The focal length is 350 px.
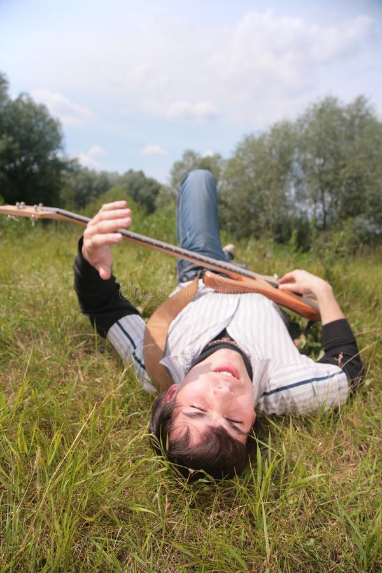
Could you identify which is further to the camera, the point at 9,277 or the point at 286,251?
the point at 286,251

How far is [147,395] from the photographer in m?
1.91

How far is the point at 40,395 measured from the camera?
1638mm

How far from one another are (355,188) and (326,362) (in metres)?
14.3

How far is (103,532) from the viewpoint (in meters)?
1.23

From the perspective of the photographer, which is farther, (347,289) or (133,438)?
(347,289)

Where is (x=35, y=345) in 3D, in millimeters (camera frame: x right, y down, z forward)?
(-916, 347, 2088)

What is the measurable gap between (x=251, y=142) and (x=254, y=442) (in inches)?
564

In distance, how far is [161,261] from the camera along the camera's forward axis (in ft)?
12.7

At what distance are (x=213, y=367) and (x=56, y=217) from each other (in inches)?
44.2

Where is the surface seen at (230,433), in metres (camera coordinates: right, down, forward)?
(0.17, 0.63, 1.52)

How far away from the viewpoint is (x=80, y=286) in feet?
6.36

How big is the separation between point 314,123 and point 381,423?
14.9 metres

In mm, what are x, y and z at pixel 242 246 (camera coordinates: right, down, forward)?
(732, -562, 5008)

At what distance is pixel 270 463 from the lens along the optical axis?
153 centimetres

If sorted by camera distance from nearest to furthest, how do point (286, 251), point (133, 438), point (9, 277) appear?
point (133, 438), point (9, 277), point (286, 251)

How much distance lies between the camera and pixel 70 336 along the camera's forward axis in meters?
2.21

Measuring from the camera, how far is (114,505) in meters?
1.29

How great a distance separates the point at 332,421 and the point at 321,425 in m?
0.06

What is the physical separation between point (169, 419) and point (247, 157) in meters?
14.3

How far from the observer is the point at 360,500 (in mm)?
1407

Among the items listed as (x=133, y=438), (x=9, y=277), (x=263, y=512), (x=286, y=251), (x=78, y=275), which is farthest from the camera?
(x=286, y=251)

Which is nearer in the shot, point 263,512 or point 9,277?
point 263,512
